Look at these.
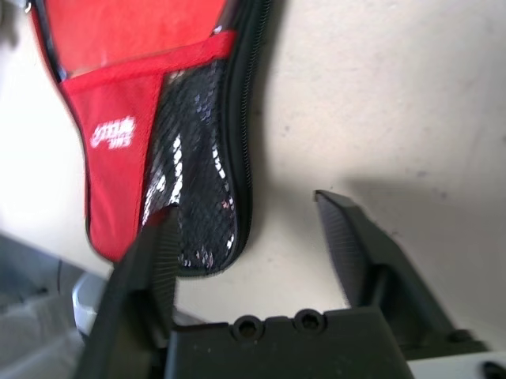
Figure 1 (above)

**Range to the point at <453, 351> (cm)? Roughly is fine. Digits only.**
6

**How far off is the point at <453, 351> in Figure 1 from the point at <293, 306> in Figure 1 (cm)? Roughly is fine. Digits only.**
14

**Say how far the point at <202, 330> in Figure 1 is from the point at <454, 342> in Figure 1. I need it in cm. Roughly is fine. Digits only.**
5

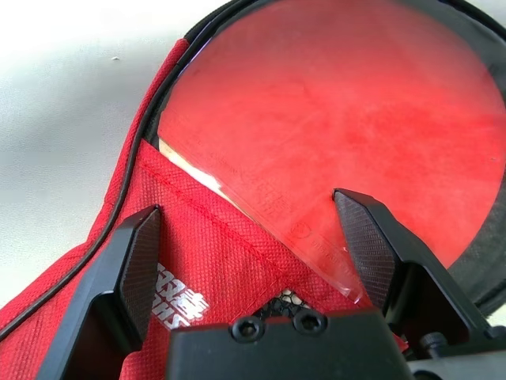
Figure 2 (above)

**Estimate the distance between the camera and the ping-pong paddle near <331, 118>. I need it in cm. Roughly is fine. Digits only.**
16

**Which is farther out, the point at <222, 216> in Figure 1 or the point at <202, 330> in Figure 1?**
point at <222, 216> in Figure 1

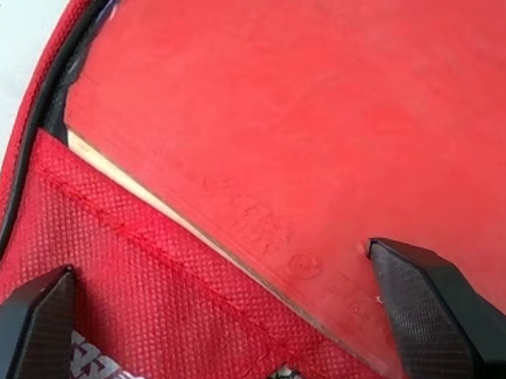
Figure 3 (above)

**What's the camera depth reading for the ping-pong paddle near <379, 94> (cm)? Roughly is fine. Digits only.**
17

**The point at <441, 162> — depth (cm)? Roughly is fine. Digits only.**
16

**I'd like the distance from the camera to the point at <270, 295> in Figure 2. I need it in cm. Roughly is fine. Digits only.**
14

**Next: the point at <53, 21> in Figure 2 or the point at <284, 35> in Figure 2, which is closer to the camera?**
point at <284, 35> in Figure 2

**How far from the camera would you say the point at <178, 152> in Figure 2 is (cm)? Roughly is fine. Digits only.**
16

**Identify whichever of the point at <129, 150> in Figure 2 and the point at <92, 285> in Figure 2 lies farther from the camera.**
point at <129, 150> in Figure 2

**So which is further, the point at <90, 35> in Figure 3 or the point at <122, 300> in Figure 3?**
point at <90, 35> in Figure 3

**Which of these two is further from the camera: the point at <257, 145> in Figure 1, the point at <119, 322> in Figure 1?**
point at <257, 145> in Figure 1

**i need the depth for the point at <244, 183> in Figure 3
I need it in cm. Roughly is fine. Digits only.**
16

